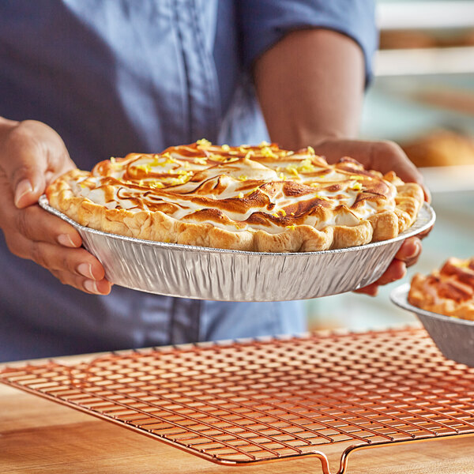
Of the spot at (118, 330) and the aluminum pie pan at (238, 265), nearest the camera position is the aluminum pie pan at (238, 265).
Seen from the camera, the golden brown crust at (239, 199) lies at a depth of 71.5 cm.
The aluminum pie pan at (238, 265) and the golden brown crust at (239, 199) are 5.4 cm apart.
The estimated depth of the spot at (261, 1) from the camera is 102.4 cm.
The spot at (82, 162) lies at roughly 98.2 cm from the camera.
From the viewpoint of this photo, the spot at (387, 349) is 87.6 cm away.
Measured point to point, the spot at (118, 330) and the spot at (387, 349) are 24.4 cm apart.
